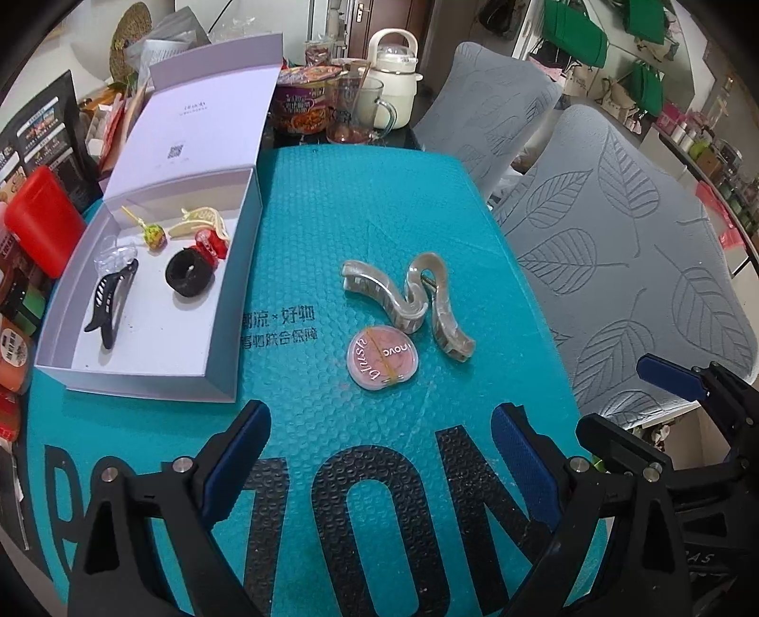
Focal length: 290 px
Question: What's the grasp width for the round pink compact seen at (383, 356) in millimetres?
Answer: About 55 millimeters.

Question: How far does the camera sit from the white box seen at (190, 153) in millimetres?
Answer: About 240 millimeters.

